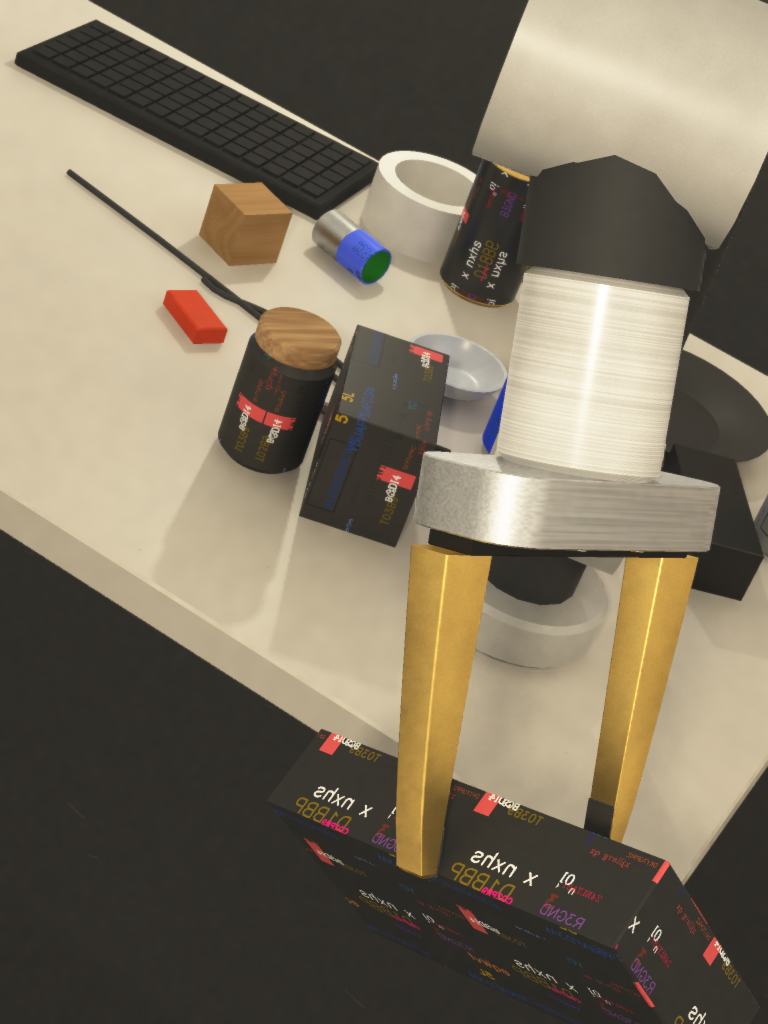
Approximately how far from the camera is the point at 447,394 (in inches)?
62.46

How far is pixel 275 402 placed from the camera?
4.598 feet

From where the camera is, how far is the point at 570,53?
0.75 meters

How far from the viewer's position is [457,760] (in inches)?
49.55

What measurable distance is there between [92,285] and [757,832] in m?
1.50

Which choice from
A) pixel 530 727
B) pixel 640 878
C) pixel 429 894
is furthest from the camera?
pixel 530 727

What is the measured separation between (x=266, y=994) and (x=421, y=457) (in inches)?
41.66

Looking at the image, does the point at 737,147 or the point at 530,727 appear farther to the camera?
the point at 530,727

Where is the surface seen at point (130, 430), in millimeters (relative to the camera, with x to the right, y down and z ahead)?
(-169, -54, 1430)

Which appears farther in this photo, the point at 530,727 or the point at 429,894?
the point at 530,727

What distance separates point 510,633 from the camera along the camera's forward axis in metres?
1.34

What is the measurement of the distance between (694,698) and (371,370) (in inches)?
11.88

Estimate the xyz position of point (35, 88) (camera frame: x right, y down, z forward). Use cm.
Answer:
(-29.3, -35.6, 180.3)

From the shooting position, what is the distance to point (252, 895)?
7.823 ft

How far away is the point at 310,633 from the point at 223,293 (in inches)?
15.37

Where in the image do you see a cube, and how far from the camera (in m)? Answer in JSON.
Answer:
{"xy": [245, 223], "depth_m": 1.641}

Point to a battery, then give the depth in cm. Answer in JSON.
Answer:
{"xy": [351, 247], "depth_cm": 169.5}

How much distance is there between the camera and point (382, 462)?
1.38 meters

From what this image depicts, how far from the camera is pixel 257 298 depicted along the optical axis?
5.355 ft
